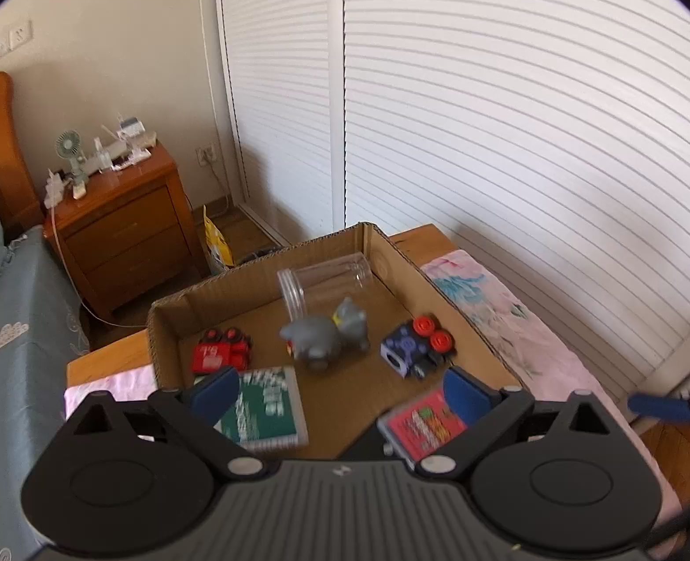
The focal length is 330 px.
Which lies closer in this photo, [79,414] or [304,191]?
[79,414]

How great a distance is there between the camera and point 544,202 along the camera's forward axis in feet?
1.299

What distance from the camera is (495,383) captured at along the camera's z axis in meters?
0.240

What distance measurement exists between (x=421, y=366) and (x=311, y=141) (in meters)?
0.736

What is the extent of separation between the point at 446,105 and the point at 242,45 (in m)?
0.836

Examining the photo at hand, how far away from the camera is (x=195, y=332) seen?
32.2 cm

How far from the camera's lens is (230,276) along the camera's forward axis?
0.310 m

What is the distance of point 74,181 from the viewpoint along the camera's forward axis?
0.773m

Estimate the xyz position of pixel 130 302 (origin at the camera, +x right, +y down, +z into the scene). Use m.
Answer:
(-0.807, 0.075, 1.044)

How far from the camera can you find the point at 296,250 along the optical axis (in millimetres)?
334

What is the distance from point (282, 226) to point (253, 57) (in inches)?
26.30

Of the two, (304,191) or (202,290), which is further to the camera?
(304,191)

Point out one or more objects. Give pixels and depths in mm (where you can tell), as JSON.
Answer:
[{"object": "cardboard box", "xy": [257, 271], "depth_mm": 324}, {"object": "grey toy animal", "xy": [321, 337], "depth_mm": 274}, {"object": "red toy", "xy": [222, 351], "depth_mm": 277}, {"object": "clear empty jar", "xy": [323, 282]}, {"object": "wooden nightstand", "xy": [121, 225], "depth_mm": 826}]

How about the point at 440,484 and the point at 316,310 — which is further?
the point at 316,310

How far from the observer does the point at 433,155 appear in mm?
521

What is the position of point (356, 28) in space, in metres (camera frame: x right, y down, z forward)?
(0.022, -0.474, 0.483)

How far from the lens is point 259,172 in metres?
1.234

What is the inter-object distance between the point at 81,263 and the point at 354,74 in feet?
3.065
